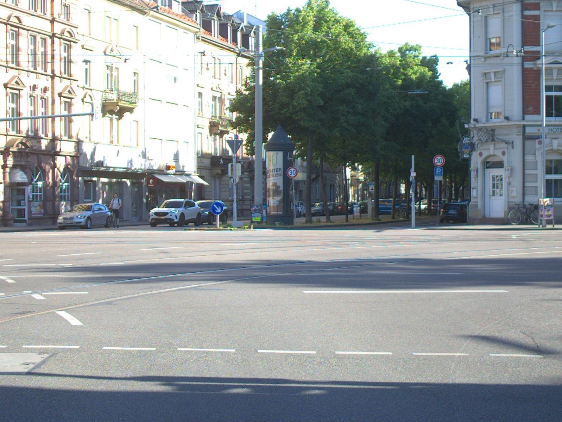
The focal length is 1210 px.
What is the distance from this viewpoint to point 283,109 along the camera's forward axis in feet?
225

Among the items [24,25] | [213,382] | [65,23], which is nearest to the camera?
[213,382]

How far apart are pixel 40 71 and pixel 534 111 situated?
96.0 ft

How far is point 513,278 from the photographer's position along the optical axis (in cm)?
1984

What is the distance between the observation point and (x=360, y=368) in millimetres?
10161

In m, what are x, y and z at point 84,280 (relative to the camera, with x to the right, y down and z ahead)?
(-3.08, 1.08, 18.87)

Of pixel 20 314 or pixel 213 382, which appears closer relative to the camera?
pixel 213 382

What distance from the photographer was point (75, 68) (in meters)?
74.8

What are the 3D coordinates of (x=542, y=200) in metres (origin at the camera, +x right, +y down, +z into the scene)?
(12.44, -0.48, 57.74)

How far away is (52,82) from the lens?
71.9m

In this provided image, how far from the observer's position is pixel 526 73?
57776 mm

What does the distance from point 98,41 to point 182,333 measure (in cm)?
6754

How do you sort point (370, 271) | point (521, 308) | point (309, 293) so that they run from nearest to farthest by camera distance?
point (521, 308), point (309, 293), point (370, 271)

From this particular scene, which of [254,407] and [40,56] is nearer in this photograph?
[254,407]

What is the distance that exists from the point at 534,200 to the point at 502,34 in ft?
27.2

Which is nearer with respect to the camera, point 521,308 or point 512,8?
point 521,308

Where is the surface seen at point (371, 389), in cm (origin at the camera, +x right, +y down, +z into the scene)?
(67, 132, 901)

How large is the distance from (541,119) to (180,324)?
47004mm

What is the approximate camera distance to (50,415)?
7819mm

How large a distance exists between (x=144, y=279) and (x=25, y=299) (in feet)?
12.2

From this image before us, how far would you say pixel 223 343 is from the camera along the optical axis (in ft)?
37.1

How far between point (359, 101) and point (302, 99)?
12.6 ft

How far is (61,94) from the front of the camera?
7293 centimetres
